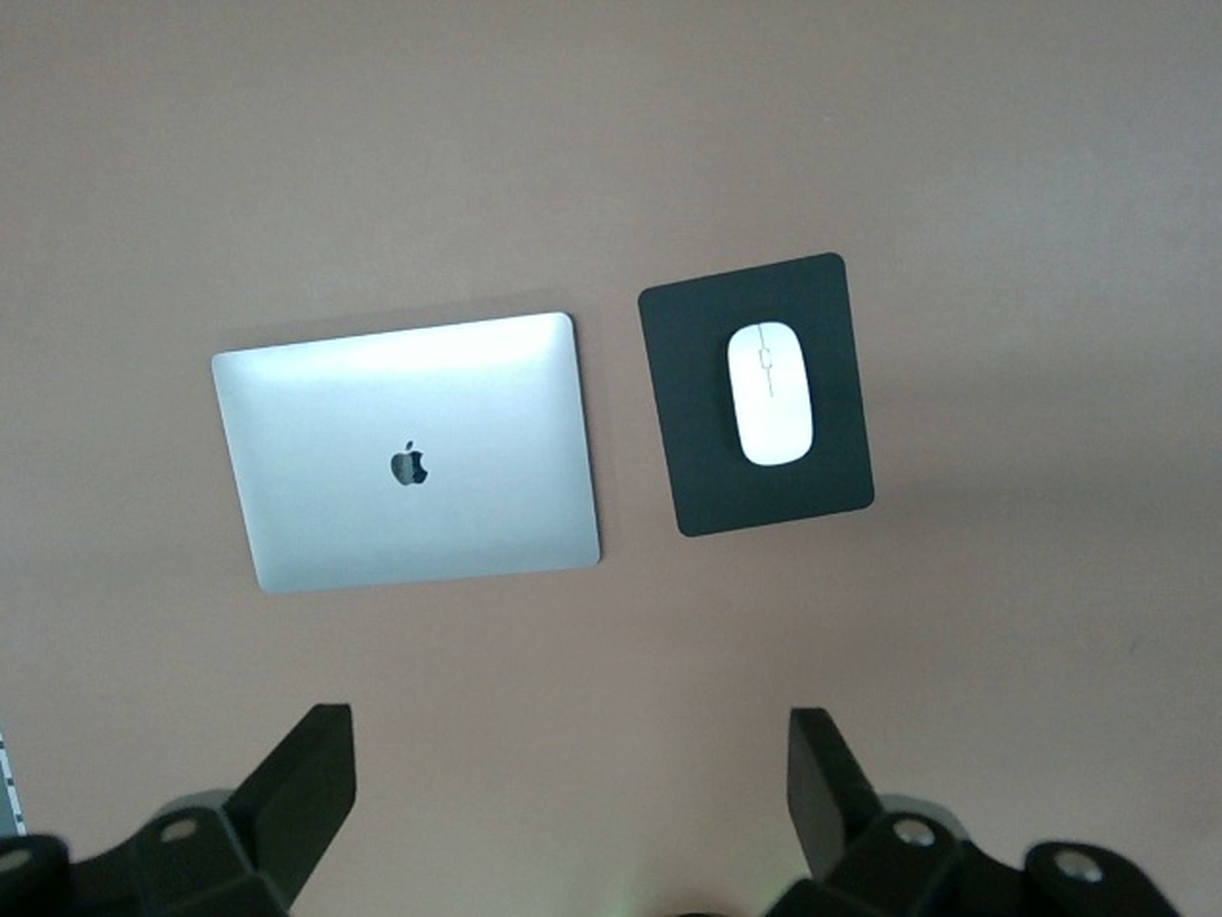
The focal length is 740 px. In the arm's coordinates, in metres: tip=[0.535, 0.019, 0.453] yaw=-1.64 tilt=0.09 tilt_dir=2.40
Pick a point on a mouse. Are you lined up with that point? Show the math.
Mouse: pixel (774, 415)
Going straight down, the gripper lands at: (636, 453)
Error right in the picture: about 0.108 m
Error up in the picture: about 0.033 m
Picture right, in the arm's axes = (cos(yaw), sin(yaw)) = (cos(-1.64), sin(-1.64)) = (-0.069, -0.998)
Picture up, in the arm's axes = (-sin(yaw), cos(yaw)) = (0.998, -0.069)
Move = error right * picture right + error up * picture up = 0.108 * (-0.069, -0.998) + 0.033 * (0.998, -0.069) = (0.025, -0.110) m
Target = tip + move = (0.535, 0.019) + (0.025, -0.110) = (0.560, -0.091) m
Length of the move = sqrt(0.025^2 + (-0.110)^2) = 0.113 m
Lined up (within 0.02 m)? 0.113 >= 0.02, so no
